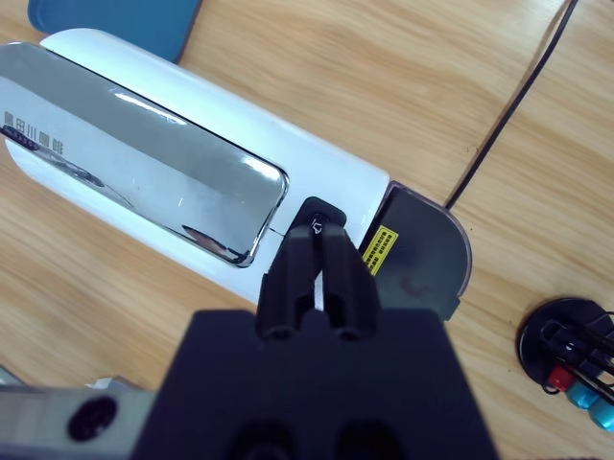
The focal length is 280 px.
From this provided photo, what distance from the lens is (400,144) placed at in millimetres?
325

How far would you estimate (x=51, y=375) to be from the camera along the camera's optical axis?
411 millimetres

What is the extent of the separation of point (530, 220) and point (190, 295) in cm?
41.8

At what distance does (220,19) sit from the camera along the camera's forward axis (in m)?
0.335

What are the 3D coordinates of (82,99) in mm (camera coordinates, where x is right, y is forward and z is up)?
(-108, 130, 68)

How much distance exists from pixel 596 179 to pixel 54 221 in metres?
0.672

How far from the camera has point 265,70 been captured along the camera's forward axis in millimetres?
335

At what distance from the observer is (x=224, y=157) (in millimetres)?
129

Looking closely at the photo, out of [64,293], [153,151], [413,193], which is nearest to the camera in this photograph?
[153,151]

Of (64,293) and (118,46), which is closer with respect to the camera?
(118,46)

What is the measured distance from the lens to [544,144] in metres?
0.308

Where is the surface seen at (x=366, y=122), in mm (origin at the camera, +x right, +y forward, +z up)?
(59, 328, 140)

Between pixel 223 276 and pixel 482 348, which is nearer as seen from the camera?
pixel 223 276

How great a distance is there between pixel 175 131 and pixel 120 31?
1.162 ft

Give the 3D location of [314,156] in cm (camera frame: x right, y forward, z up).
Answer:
(0.0, 13.4, 4.1)

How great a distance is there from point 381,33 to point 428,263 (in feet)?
0.945

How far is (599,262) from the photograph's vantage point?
0.312m

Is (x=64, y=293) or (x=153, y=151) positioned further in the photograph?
(x=64, y=293)

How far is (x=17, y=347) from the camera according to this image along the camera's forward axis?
0.415 m

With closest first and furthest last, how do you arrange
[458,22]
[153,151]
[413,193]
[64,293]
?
[153,151] < [413,193] < [458,22] < [64,293]

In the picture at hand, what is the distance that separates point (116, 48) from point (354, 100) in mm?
243

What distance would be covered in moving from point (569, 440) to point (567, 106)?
0.395 meters

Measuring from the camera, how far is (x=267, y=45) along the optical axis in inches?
13.08
